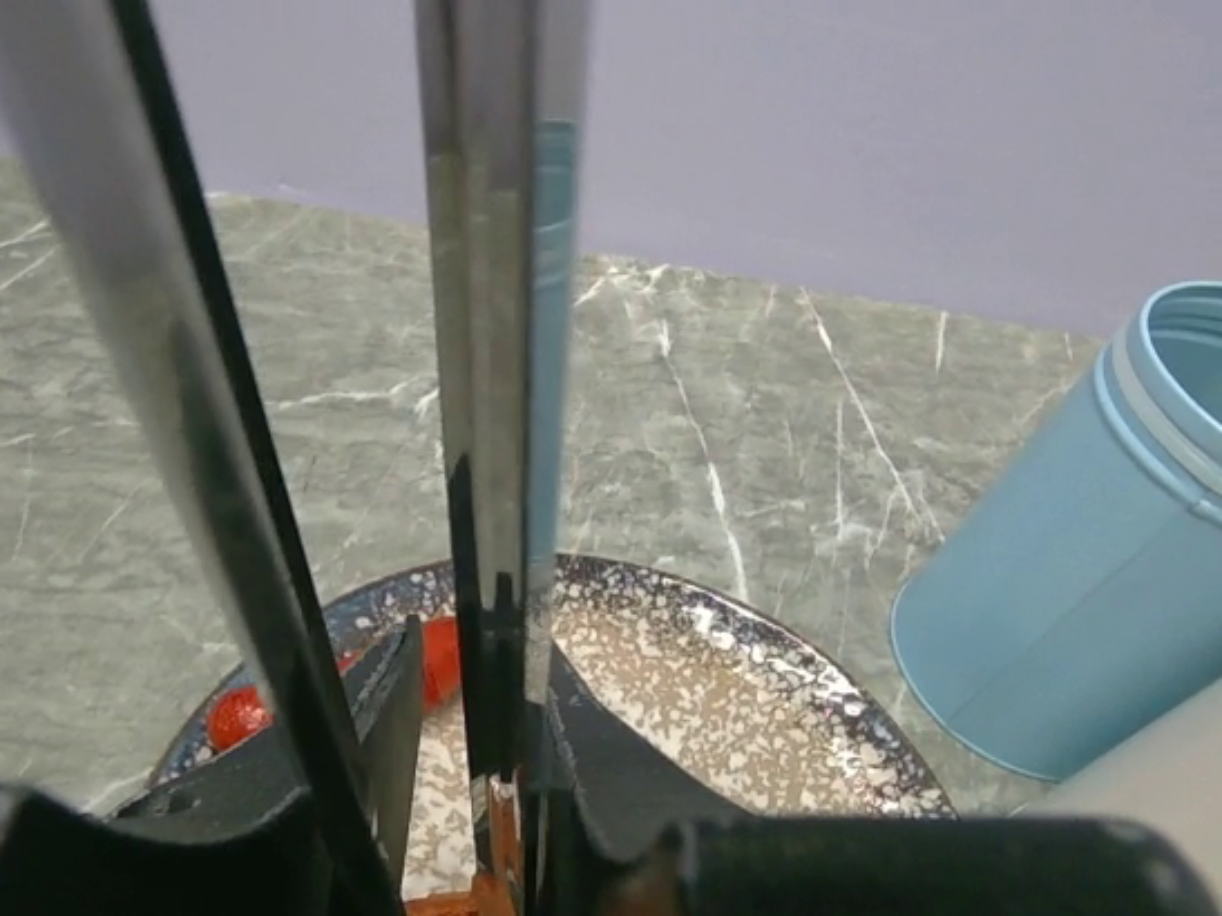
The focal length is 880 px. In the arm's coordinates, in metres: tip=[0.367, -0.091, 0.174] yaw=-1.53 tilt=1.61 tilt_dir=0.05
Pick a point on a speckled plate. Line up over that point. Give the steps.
Speckled plate: pixel (742, 702)
Going straight down, the gripper lands at: (406, 913)
Offset right in the picture ≈ 0.119 m
Offset up in the picture ≈ 0.088 m
Picture right, in the arm's axes = (cos(yaw), sin(yaw)) = (cos(-1.53), sin(-1.53)) = (0.041, -0.999)
Picture up, in the arm's axes = (-sin(yaw), cos(yaw)) = (0.999, 0.041)
Move = offset right · picture right + offset up · picture up = 0.119 · (0.041, -0.999) + 0.088 · (0.999, 0.041) = (0.093, -0.115) m
Target = tip + move = (0.367, -0.091) + (0.093, -0.115) = (0.460, -0.206) m
Distance to move = √(0.093² + (-0.115)²) = 0.148 m
Already lined up (within 0.02 m)? 0.148 ≥ 0.02, so no
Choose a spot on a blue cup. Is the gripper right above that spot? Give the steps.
Blue cup: pixel (1060, 624)
Going straight down, the gripper lands at: (406, 913)
Offset right in the picture ≈ 0.205 m
Offset up in the picture ≈ 0.089 m
Picture right, in the arm's axes = (cos(yaw), sin(yaw)) = (cos(-1.53), sin(-1.53)) = (0.041, -0.999)
Picture up, in the arm's axes = (-sin(yaw), cos(yaw)) = (0.999, 0.041)
Move = offset right · picture right + offset up · picture up = 0.205 · (0.041, -0.999) + 0.089 · (0.999, 0.041) = (0.097, -0.201) m
Target = tip + move = (0.367, -0.091) + (0.097, -0.201) = (0.464, -0.292) m
Distance to move = √(0.097² + (-0.201)²) = 0.223 m
Lined up (within 0.02 m)? 0.223 ≥ 0.02, so no
